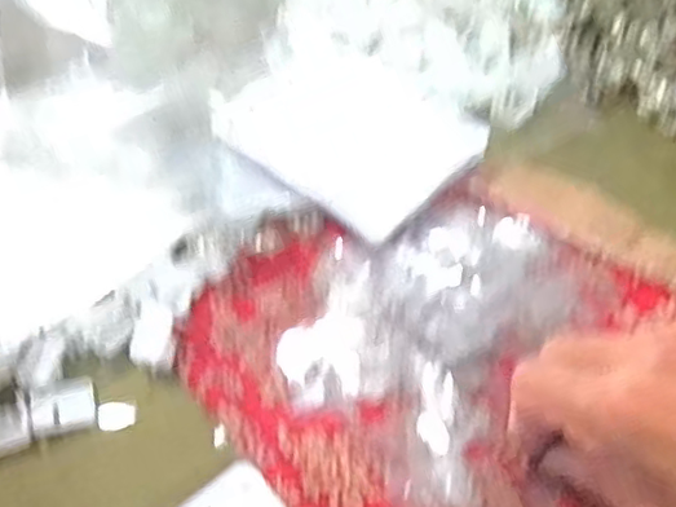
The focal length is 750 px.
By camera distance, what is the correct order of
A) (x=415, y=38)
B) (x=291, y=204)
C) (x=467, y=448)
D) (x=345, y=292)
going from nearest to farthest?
1. (x=467, y=448)
2. (x=345, y=292)
3. (x=291, y=204)
4. (x=415, y=38)

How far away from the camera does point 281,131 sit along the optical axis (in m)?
0.431

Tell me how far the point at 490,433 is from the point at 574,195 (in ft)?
0.465

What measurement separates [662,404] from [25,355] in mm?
284

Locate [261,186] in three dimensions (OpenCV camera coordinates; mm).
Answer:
(-41, -36, 410)

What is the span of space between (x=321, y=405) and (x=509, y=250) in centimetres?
11.9

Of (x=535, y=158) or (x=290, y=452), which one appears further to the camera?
(x=535, y=158)

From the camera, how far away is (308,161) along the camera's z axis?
1.380 ft

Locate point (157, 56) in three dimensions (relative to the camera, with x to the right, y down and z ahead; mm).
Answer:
(-121, -132, 507)

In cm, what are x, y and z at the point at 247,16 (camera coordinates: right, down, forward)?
(-6.3, -16.6, 52.8)

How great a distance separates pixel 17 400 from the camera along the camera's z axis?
0.354 meters

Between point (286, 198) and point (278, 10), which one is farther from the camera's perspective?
point (278, 10)

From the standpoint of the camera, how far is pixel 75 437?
347 millimetres

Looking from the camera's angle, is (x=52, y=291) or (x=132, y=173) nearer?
(x=52, y=291)

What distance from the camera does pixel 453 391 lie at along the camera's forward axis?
32.4 centimetres

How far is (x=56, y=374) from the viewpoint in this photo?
36.2 centimetres

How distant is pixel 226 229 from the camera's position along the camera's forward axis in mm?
393

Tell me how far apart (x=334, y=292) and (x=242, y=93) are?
0.149 m

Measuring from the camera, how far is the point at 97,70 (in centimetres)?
49.2

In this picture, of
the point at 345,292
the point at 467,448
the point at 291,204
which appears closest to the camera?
the point at 467,448

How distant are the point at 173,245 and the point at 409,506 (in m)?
0.179

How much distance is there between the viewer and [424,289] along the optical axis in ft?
1.124

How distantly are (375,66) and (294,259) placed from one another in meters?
0.147
